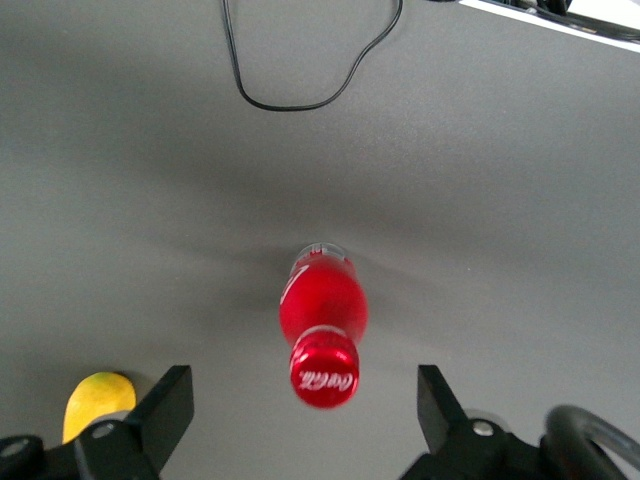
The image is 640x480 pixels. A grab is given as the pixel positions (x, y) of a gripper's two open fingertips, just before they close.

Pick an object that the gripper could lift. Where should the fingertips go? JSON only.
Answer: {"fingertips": [[268, 346], [378, 341]]}

